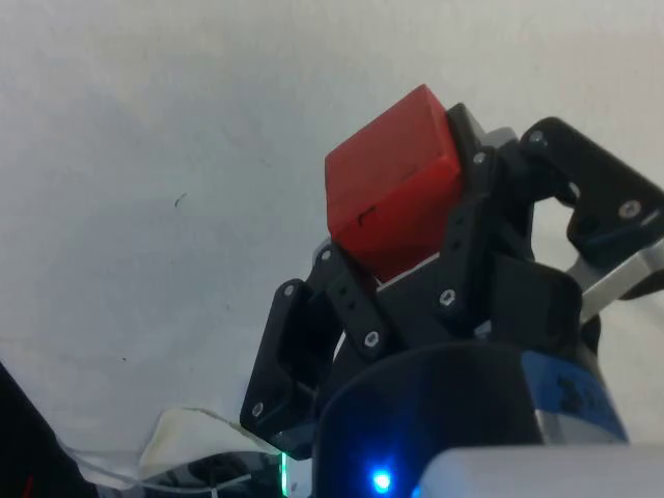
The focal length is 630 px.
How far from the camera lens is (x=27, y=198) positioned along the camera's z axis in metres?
0.501

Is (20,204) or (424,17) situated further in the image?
(20,204)

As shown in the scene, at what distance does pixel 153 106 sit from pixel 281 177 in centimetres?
10.6

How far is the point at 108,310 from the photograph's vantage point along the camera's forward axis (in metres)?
0.589

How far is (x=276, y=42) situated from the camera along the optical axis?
0.417 meters

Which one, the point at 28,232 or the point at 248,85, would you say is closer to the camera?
the point at 248,85

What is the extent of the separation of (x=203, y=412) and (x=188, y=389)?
0.126ft

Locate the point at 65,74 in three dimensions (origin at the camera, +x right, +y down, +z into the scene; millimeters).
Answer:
(-181, -126, 430)

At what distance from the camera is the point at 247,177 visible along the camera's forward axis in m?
0.490

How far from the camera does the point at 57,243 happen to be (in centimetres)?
53.3

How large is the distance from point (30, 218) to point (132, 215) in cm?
8.2

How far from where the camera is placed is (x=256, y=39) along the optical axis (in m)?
0.416

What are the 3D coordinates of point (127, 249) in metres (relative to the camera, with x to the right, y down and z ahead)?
(-0.176, -0.009, 0.538)

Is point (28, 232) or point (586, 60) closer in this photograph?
point (586, 60)

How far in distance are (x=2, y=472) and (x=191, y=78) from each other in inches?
33.02

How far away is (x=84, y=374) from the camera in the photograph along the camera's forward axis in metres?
0.652

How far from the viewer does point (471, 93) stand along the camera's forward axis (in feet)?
1.457

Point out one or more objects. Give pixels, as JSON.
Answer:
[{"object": "cube", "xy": [392, 194]}]
